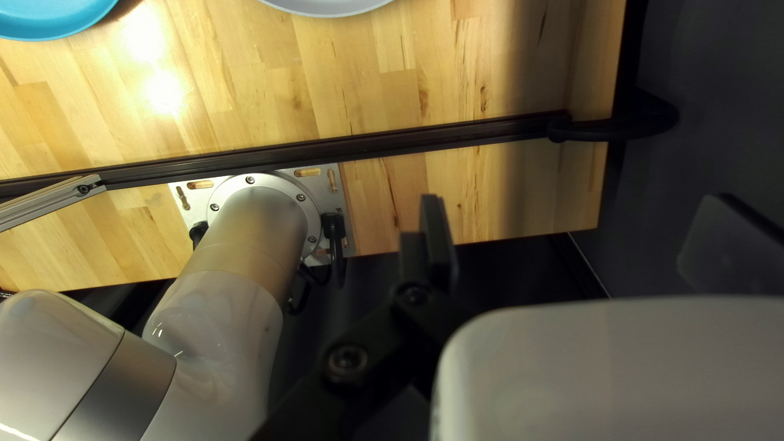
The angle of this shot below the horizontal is 58°.
